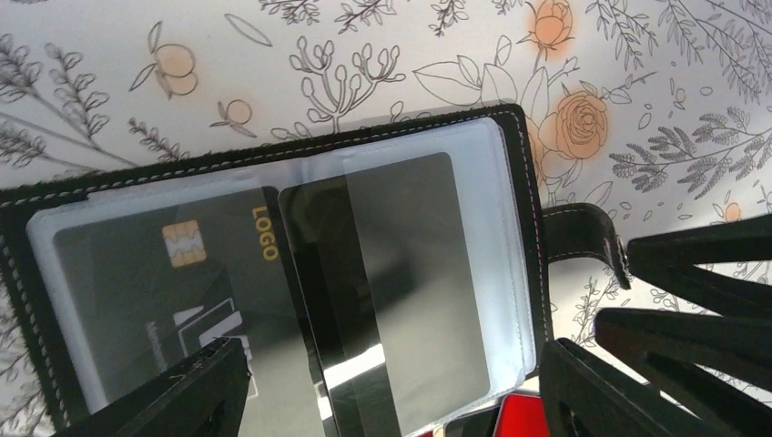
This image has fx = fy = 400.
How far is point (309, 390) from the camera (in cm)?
11.6
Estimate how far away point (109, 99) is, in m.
0.102
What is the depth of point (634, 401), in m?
0.062
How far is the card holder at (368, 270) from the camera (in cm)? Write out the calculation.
Physical size ≈ 15.7 cm
Edges: (27, 342), (547, 255)
Size in the image = √((547 − 27)² + (342 − 255)²) = 527 px
Distance from the camera = focal length × physical size / size in the image = 400 × 15.7 / 527 = 11.9 cm
